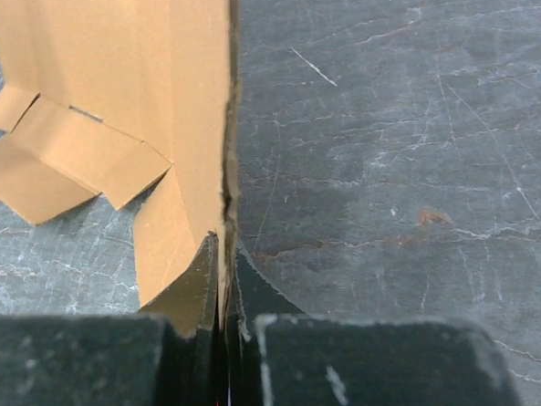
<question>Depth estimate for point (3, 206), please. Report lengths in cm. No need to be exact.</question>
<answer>About 35 cm.</answer>
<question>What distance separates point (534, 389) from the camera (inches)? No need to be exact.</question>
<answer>About 8 in.</answer>
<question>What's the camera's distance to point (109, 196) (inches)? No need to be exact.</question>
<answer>About 12 in.</answer>
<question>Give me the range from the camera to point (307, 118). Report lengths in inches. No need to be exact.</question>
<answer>About 13 in.</answer>
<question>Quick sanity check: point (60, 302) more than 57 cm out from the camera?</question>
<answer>No.</answer>
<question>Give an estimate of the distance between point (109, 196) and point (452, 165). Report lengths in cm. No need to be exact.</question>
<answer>About 26 cm.</answer>
